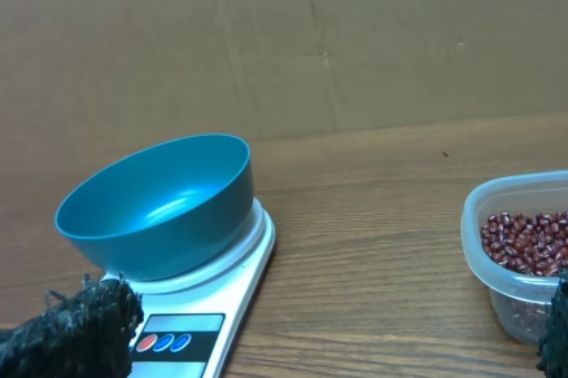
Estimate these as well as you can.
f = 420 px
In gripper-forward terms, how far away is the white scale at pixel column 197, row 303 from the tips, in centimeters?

18.0 cm

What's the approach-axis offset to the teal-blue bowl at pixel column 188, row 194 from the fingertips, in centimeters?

31.1 cm

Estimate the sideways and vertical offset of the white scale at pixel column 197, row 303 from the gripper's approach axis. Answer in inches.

Left 4.8 in and down 7.1 in

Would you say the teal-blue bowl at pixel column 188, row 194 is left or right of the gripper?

Left

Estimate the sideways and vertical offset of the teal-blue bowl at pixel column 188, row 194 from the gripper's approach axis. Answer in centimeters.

Left 17.1 cm and down 15.8 cm

